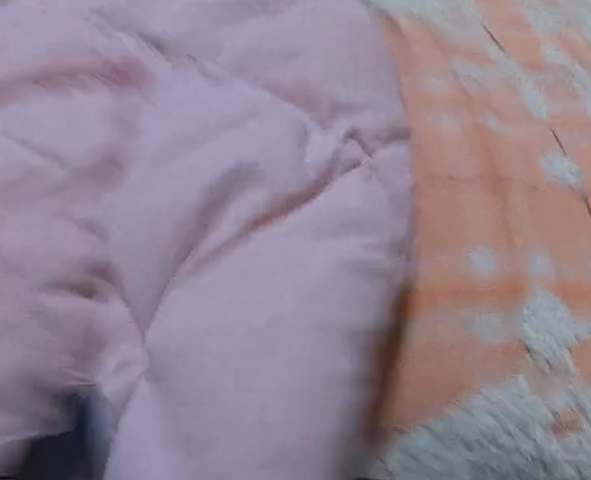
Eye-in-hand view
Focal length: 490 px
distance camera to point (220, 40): 163 mm.
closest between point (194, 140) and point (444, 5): Point (194, 140).
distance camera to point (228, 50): 158 mm.
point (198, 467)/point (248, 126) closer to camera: Point (198, 467).
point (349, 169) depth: 122 mm.
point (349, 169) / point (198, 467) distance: 79 mm.
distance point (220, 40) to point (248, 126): 55 mm.
